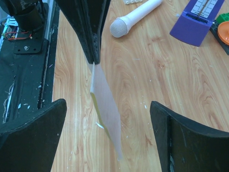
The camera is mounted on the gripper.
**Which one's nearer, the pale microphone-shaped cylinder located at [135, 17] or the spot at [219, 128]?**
In this photo, of the pale microphone-shaped cylinder located at [135, 17] and the spot at [219, 128], the one closer to the camera is the spot at [219, 128].

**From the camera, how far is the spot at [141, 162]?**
The spot at [141, 162] is at a depth of 29.9 centimeters.

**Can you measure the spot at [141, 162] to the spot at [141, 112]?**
From the spot at [141, 162] to the spot at [141, 112] it is 9.9 centimeters.

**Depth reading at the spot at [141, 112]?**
The spot at [141, 112] has a depth from the camera of 34.3 centimeters.

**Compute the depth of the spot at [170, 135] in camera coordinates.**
From the viewpoint of this photo, the spot at [170, 135] is 9.1 centimeters away.

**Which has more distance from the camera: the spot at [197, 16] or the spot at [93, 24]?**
As for the spot at [93, 24] and the spot at [197, 16], the farther away is the spot at [197, 16].

